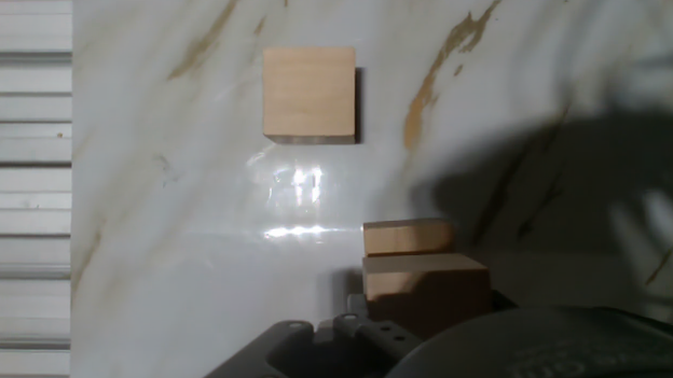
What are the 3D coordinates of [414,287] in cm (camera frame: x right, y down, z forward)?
(2.8, 3.6, 17.6)

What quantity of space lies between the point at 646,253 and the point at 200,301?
28.1 cm

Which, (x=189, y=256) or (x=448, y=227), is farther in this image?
(x=189, y=256)

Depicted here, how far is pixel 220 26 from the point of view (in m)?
0.314

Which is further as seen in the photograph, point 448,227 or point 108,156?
point 108,156

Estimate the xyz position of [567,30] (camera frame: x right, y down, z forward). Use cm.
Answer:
(14.5, -9.9, 30.7)

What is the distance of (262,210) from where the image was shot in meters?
0.311

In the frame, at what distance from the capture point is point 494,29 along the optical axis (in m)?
0.309

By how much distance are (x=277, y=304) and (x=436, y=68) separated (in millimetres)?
180

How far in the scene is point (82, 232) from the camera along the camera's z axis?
0.314 meters

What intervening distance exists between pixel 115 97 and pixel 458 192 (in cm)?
22.7

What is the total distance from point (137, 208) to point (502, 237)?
0.232 metres

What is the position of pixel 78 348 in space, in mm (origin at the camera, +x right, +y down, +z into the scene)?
(-165, 102, 313)

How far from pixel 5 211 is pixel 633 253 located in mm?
399

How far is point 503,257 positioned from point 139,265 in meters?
0.230

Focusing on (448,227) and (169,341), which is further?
(169,341)

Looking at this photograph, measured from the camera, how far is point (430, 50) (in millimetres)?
310

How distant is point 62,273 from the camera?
12.40 inches

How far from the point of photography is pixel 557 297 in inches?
11.96

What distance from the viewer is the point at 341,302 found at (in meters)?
0.308

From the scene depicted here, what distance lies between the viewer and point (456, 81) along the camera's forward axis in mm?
309
